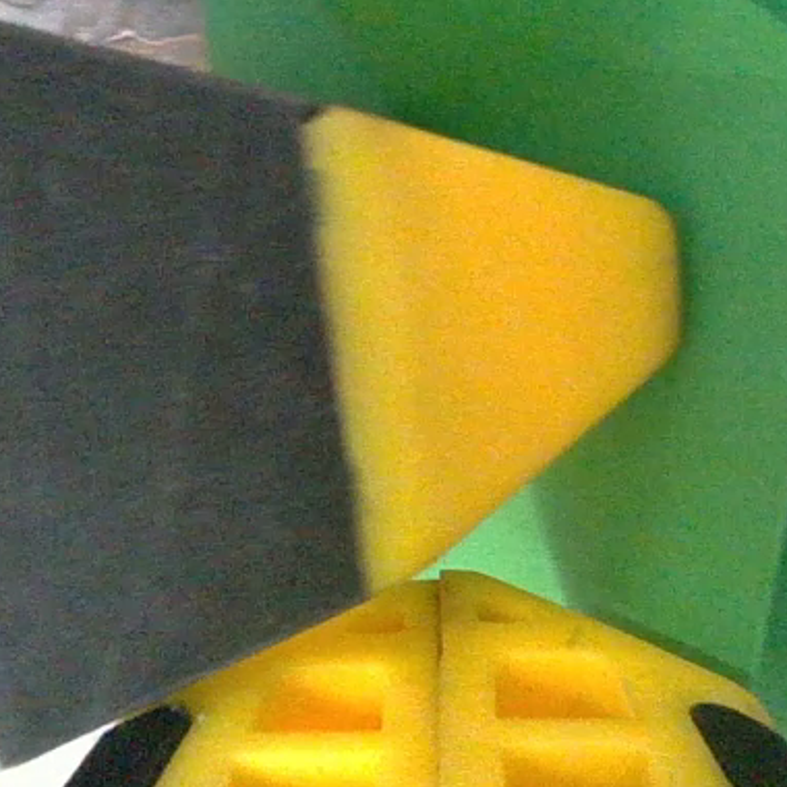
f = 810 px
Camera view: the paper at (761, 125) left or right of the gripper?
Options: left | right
right
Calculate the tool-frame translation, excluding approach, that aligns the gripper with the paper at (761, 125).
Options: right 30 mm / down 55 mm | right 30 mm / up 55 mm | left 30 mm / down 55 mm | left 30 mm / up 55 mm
right 30 mm / up 55 mm
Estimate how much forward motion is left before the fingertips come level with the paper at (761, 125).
7 mm
